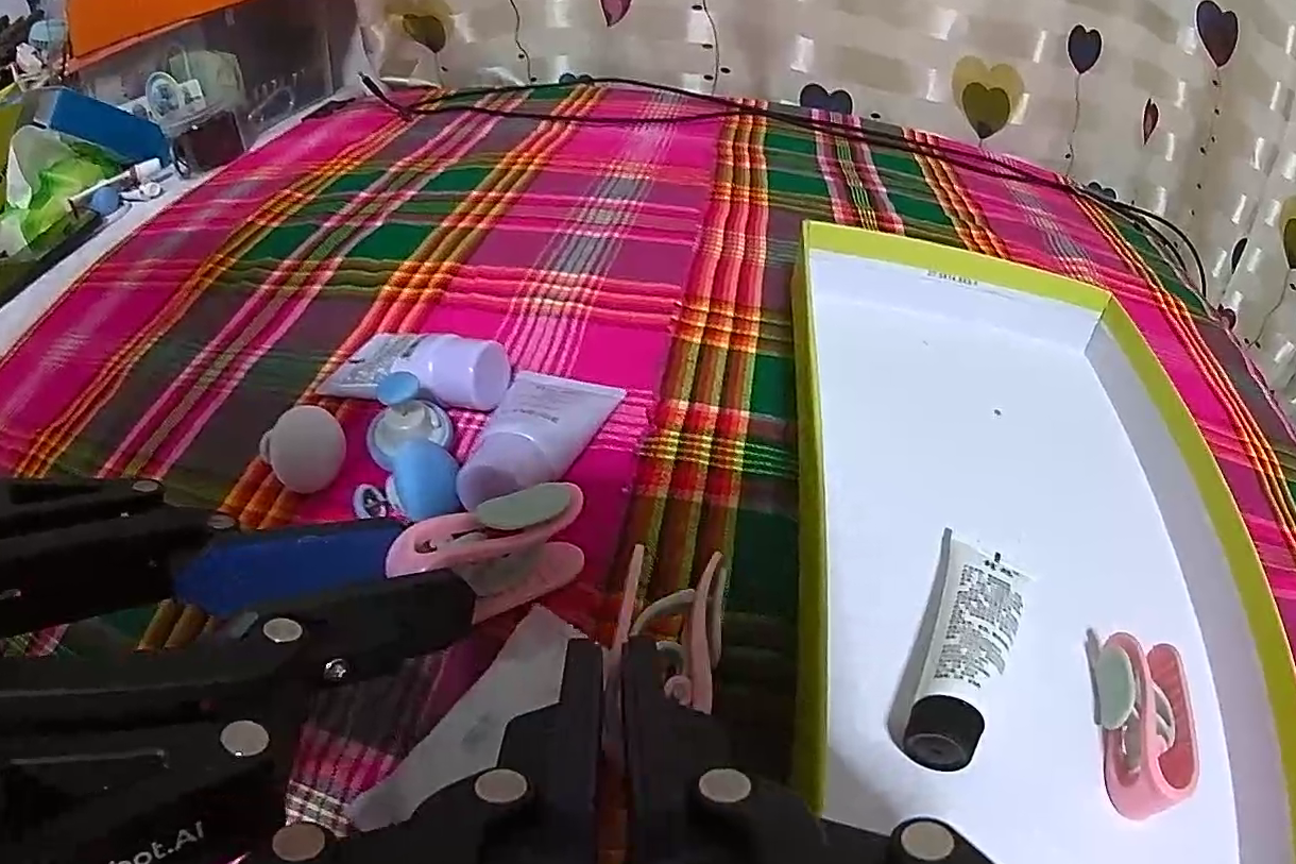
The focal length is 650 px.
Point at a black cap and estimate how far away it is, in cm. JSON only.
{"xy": [945, 729], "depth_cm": 12.2}
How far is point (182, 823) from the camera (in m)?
0.061
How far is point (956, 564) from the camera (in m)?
0.158
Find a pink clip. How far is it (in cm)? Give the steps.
Pixel: (509, 571)
Opposite edges: (481, 523), (504, 611)
Size in pixels = sqrt((504 - 481)^2 + (611 - 523)^2) = 91 px
True size: about 2.2 cm
Depth = focal length * true size / size in pixels = 650 * 2.2 / 91 = 15.7 cm
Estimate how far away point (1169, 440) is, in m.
0.176
